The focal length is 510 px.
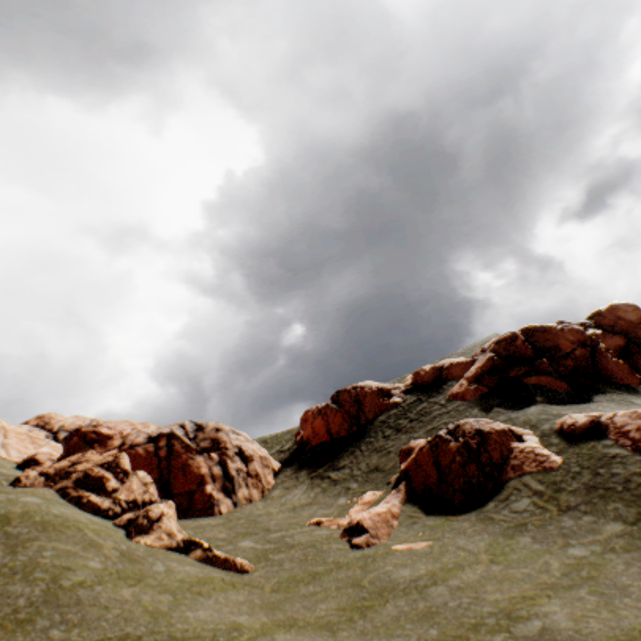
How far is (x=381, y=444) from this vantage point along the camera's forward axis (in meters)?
31.5

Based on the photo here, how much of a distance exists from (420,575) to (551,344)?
2065cm

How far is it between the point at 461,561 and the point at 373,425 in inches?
687

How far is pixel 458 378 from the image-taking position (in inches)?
1344

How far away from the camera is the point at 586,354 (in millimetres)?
31460

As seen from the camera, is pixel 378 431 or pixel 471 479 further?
pixel 378 431

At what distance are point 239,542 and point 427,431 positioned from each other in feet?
41.4

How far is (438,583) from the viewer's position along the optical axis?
1553cm

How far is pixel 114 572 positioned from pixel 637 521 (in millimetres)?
16333

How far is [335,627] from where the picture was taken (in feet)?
44.9

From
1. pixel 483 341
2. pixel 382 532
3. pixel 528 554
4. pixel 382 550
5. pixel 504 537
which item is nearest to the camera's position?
pixel 528 554

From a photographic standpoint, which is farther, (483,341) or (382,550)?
(483,341)

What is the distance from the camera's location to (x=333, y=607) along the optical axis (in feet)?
49.1

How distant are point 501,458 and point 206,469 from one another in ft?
52.6

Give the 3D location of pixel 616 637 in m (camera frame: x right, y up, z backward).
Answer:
(6.34, -6.71, -11.08)

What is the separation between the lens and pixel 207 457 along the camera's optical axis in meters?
30.2

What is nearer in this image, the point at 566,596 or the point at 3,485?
the point at 566,596

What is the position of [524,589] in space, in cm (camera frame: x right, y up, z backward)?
(566, -736, -1428)

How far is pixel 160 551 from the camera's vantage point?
1816cm

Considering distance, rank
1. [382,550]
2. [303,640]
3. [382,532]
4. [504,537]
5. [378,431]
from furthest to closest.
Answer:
[378,431], [382,532], [382,550], [504,537], [303,640]

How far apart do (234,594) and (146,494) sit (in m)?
8.63

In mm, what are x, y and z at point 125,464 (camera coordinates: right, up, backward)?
(-8499, -6321, -23276)

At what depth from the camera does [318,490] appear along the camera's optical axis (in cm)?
2911
